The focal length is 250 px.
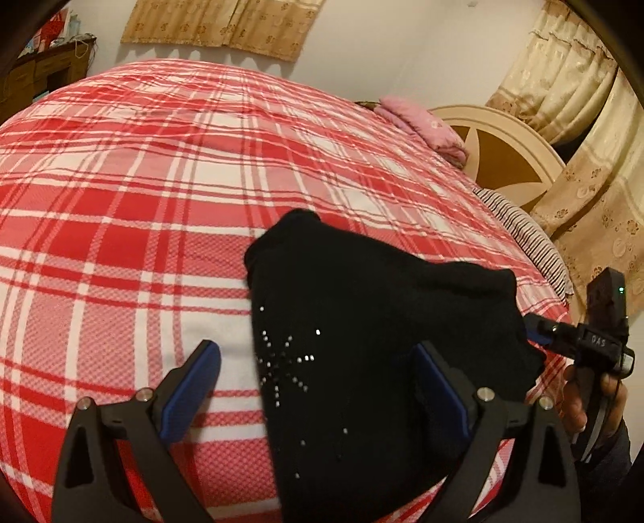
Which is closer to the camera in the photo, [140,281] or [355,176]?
[140,281]

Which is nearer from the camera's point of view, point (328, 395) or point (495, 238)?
point (328, 395)

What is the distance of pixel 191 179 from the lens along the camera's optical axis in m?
0.181

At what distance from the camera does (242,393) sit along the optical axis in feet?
0.342

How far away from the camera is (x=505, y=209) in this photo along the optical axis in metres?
0.784

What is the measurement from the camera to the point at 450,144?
3.428 ft

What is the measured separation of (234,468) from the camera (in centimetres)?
8.1

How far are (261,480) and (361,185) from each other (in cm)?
32.6

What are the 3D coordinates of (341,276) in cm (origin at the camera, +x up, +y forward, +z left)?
(-0.1, 13.6, -1.5)

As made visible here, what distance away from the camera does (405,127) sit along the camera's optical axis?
3.708 ft

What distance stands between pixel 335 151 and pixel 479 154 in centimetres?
137.6

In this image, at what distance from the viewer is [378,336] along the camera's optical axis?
0.400ft

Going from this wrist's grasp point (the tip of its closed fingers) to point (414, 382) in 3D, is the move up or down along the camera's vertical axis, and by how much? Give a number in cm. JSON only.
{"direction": "down", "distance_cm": 2.0}

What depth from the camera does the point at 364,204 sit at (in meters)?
0.278

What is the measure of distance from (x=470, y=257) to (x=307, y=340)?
32.4cm

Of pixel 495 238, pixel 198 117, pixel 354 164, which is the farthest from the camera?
pixel 495 238

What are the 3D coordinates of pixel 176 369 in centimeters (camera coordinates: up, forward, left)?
(-3.8, 8.2, 5.5)

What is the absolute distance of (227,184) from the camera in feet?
0.642

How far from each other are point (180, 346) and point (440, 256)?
0.289 m

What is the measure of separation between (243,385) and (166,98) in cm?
45.6

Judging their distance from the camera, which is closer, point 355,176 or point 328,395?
point 328,395

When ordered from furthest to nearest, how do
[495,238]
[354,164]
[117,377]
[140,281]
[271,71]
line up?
1. [271,71]
2. [495,238]
3. [354,164]
4. [140,281]
5. [117,377]

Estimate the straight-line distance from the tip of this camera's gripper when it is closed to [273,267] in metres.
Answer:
0.045

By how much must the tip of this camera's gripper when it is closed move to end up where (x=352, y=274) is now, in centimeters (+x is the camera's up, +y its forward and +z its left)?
(3.5, 0.8, -2.2)

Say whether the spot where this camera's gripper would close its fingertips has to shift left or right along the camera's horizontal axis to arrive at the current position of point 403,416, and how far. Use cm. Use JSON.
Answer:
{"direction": "right", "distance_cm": 4.2}

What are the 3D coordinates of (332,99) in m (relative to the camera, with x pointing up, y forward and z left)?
(0.822, 0.949, -0.085)

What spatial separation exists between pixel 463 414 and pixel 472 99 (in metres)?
1.961
